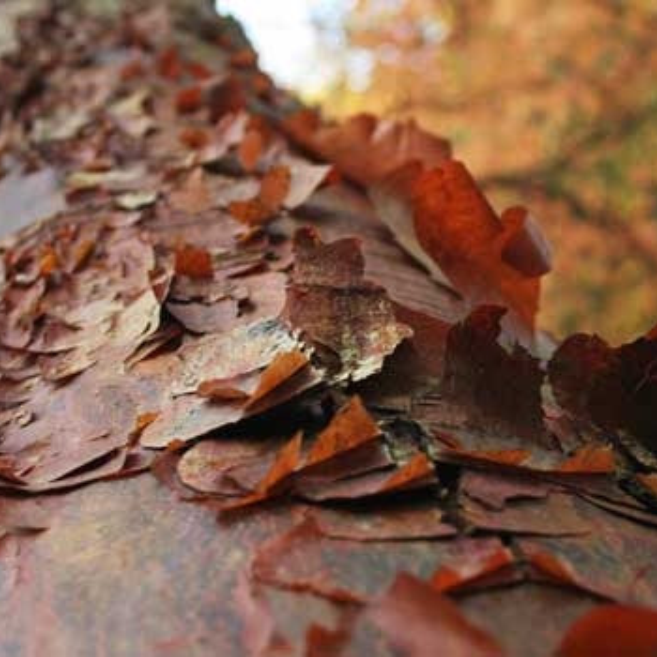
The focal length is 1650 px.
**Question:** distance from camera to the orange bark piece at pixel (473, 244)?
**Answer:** 40.4 centimeters.

